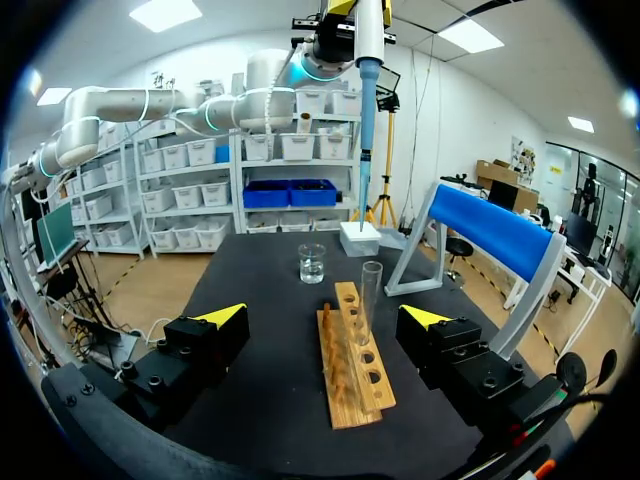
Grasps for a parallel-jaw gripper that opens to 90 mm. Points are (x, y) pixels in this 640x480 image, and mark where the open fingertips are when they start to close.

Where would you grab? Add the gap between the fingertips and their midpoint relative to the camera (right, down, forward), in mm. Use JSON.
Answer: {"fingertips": [[295, 260], [328, 259]], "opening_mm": 83, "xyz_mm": [-30, 63, 514]}

